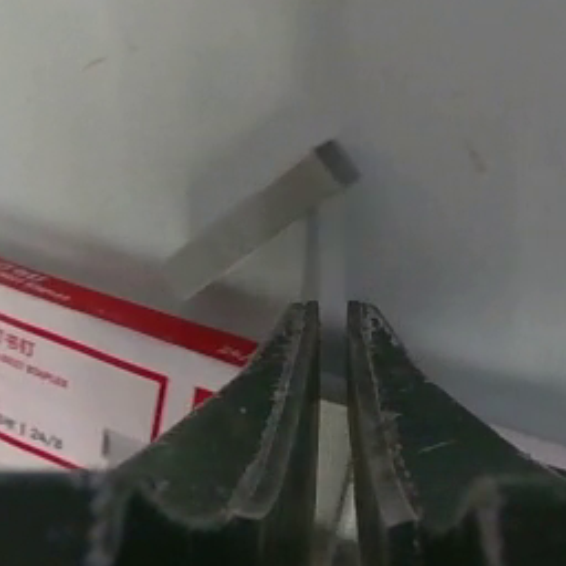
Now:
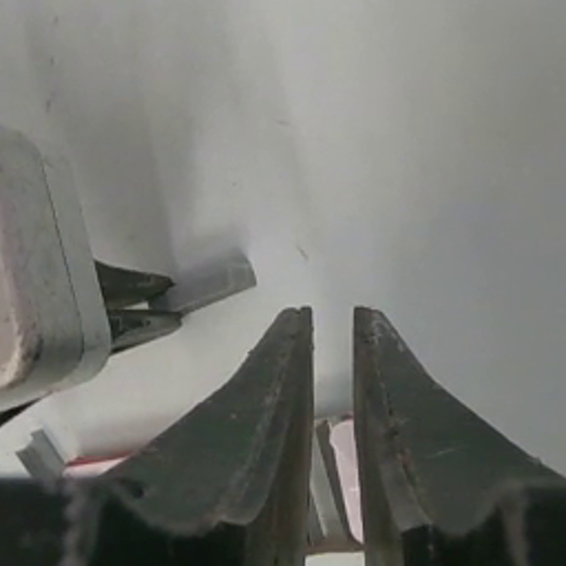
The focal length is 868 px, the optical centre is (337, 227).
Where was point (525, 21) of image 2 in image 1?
out of view
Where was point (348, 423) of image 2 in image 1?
hidden
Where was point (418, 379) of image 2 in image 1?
on the gripper
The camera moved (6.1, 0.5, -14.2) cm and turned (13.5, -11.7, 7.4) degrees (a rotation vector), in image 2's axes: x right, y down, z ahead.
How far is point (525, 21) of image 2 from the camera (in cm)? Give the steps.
In image 1: out of view, so can't triangulate
Estimated depth: about 23.7 cm
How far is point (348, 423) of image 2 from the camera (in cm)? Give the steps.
In image 1: hidden, so can't triangulate
Estimated depth: about 27.1 cm
